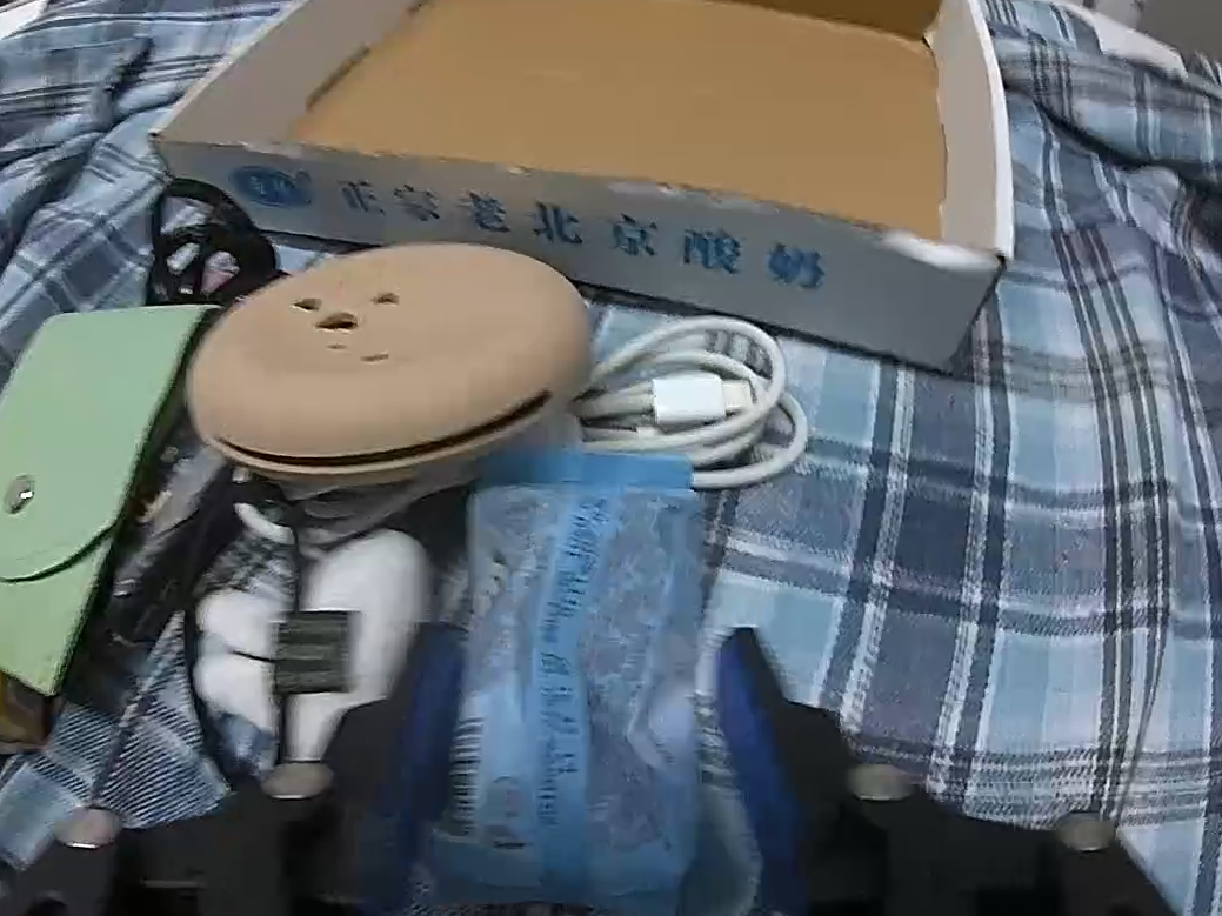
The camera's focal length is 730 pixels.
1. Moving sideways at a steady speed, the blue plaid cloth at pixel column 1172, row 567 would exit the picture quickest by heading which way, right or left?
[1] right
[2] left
[1]
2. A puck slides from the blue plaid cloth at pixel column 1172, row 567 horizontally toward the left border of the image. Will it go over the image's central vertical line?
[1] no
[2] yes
[2]
